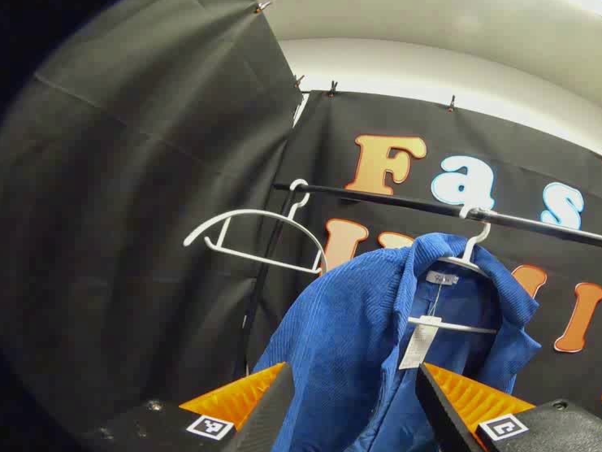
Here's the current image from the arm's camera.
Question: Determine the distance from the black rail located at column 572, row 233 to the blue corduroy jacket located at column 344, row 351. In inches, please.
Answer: 13.1 inches

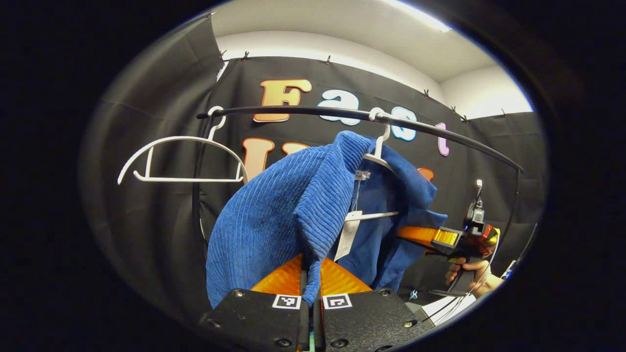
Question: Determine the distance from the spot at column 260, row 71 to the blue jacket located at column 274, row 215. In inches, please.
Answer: 38.3 inches

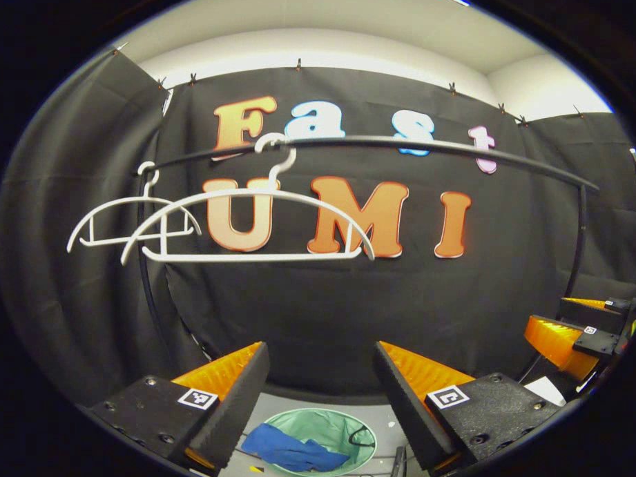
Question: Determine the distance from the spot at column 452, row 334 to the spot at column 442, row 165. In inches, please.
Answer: 23.7 inches

